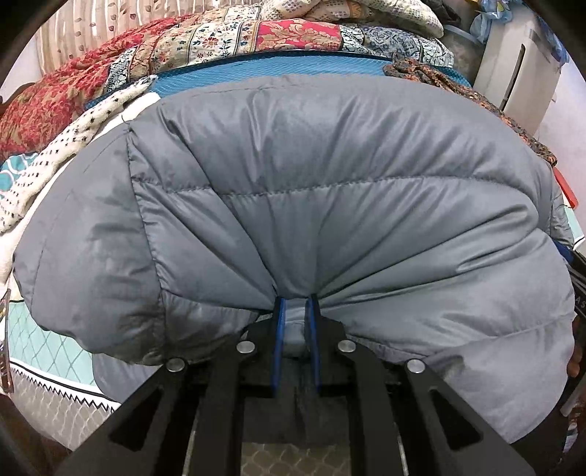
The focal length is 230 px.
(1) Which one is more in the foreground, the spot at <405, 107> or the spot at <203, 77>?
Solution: spot at <405, 107>
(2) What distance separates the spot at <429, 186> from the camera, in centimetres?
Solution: 8.6
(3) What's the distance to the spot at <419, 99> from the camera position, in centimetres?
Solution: 7.9
